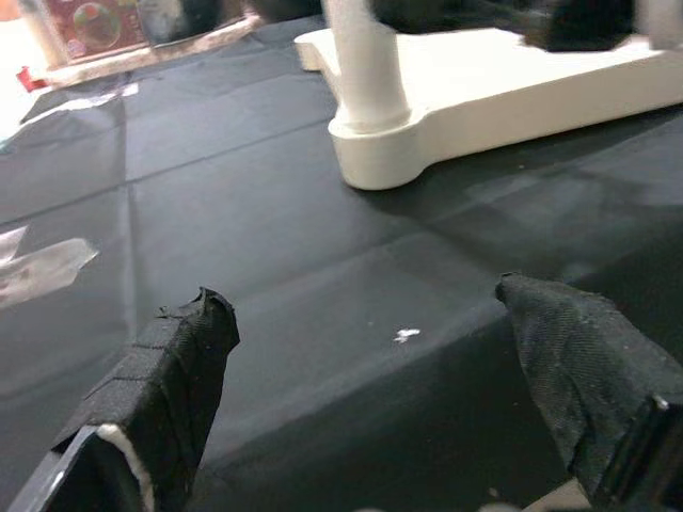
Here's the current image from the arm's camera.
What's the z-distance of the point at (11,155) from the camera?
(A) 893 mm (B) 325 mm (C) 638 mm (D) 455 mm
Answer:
D
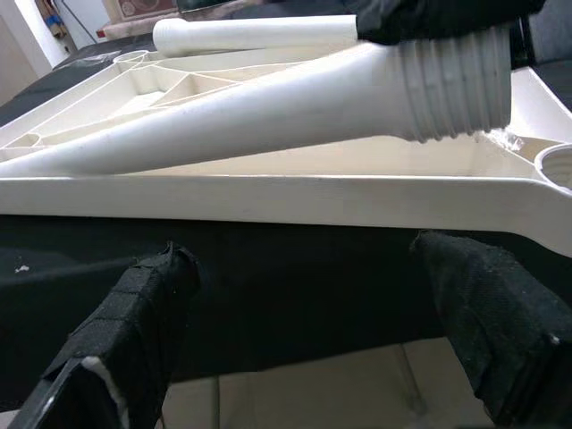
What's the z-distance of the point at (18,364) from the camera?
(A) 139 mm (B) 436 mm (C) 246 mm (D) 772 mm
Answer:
C
